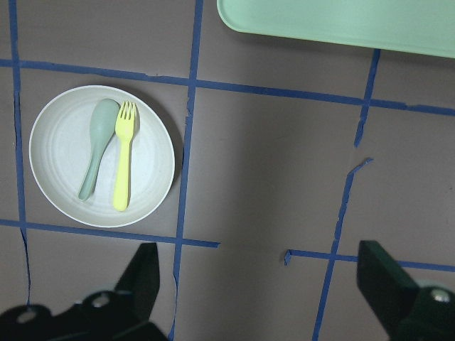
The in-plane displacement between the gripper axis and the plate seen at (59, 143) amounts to 26 cm left and 1 cm up.
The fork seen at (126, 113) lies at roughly 44 cm from the camera.
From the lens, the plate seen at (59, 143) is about 47 cm away.
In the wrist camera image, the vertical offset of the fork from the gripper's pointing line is 5 cm up.
